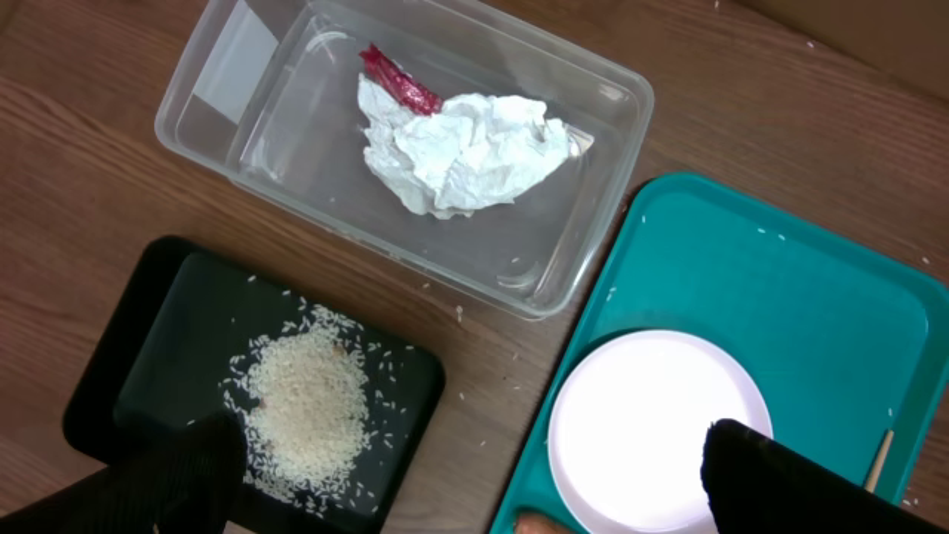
Q: Forward distance along the tool axis, fingertips to the white plate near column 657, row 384? Tell me briefly.
A: Something like 25.9 cm.
Q: How far do I shift left or right to line up with the black tray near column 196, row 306? Tell me briefly.
A: For the black tray: 24.7 cm left.
Q: If I want the jaws centered on the red wrapper vertically in the wrist view, how far up or down do I go? Tell me briefly.
A: Estimate: 2.7 cm up.
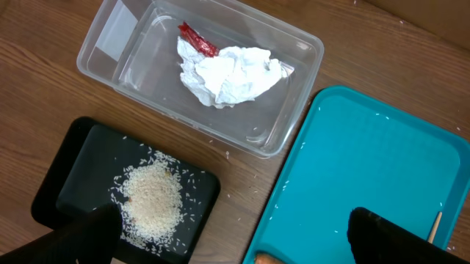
Q: Forward distance along the tool axis, fingertips to the teal tray near column 374, row 160? Tell me briefly.
A: Something like 28.8 cm.
Q: How far do I shift left or right to line up with the teal tray near column 374, row 160? Tell me briefly.
A: For the teal tray near column 374, row 160: 24.8 cm right.
